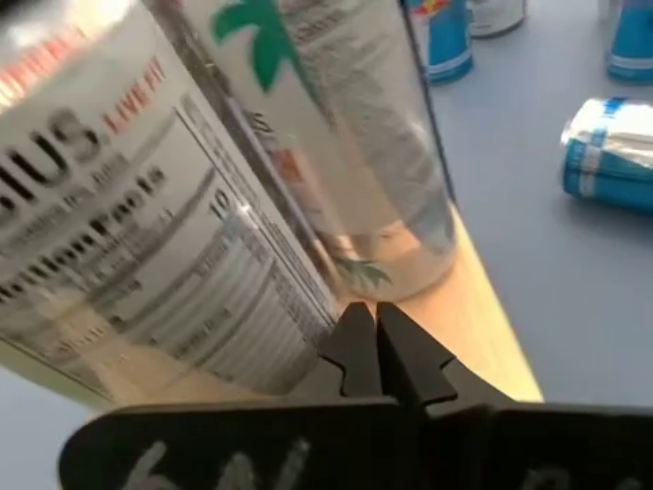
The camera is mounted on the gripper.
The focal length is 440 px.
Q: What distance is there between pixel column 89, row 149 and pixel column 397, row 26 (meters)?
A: Somewhere around 0.096m.
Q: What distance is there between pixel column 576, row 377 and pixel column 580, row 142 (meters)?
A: Somewhere around 0.112m.
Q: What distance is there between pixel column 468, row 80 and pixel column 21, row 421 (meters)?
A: Somewhere around 0.420m.
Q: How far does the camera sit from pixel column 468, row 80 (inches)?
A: Pixel column 468, row 80 sits about 14.4in away.
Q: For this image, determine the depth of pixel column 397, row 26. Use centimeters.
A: Around 12.4cm.
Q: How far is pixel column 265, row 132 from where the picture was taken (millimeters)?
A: Roughly 133mm.
